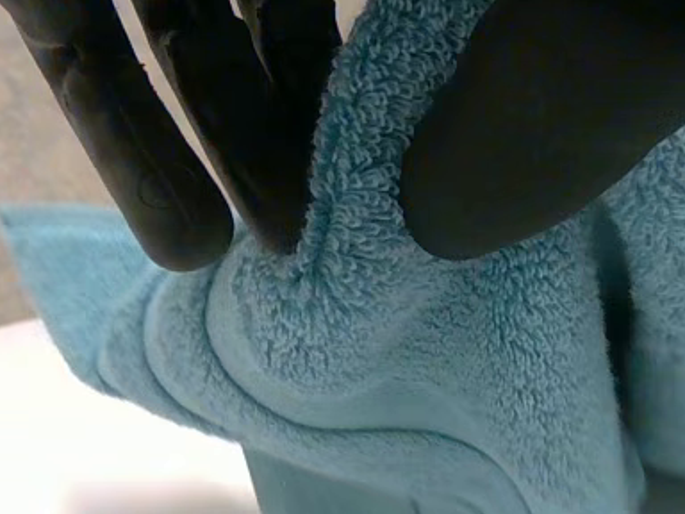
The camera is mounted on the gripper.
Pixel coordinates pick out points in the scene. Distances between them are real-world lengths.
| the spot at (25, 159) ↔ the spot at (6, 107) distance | 49 mm |
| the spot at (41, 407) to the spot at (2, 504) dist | 111 mm |
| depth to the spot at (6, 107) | 655 mm |
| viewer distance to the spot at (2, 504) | 422 mm |
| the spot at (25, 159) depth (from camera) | 669 mm |
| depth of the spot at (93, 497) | 413 mm |
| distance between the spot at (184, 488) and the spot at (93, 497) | 54 mm |
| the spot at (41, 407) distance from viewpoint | 526 mm |
